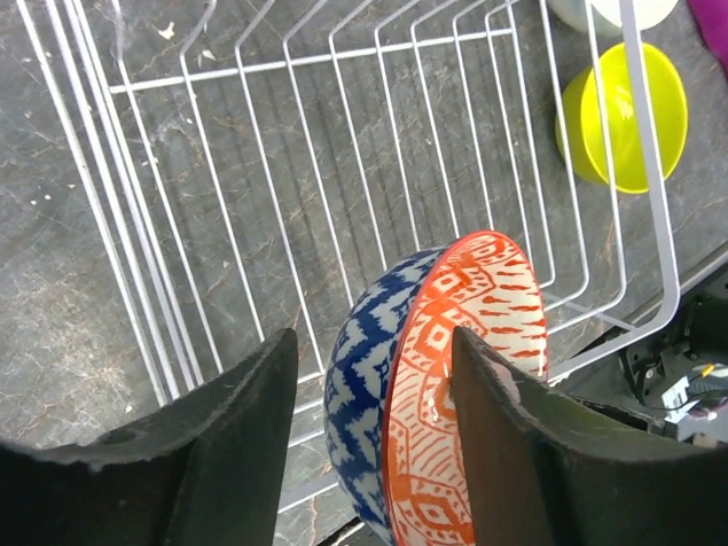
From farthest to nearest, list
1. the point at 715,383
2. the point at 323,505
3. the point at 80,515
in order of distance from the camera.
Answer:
1. the point at 715,383
2. the point at 323,505
3. the point at 80,515

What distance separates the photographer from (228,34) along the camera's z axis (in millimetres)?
307

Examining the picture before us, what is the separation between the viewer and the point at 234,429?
0.270 feet

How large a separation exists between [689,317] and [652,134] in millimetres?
258

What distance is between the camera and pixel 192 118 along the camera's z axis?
0.304 m

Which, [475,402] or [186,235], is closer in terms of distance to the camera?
[475,402]

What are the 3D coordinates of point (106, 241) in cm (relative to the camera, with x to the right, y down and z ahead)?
(-15.1, -1.8, 29.3)

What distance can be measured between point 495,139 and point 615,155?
11.6 centimetres

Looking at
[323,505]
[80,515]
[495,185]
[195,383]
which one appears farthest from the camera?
[495,185]

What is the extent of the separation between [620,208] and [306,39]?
309 mm

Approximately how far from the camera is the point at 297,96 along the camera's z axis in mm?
325

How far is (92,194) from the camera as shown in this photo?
0.288 meters

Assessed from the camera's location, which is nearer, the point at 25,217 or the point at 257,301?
the point at 25,217

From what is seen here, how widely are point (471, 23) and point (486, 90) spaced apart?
4.9cm

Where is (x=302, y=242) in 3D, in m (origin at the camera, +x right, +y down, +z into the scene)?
(-0.041, -0.020, 0.336)

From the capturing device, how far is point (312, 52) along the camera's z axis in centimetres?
32.7

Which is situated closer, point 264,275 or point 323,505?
point 264,275

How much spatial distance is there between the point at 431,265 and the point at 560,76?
0.329 meters

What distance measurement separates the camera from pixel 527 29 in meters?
0.386

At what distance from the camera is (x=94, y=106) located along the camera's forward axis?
0.284 metres

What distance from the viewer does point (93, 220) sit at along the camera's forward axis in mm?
289

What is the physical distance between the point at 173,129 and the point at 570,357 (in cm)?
36.3

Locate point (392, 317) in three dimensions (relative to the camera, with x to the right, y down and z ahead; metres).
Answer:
(0.008, 0.013, 0.142)
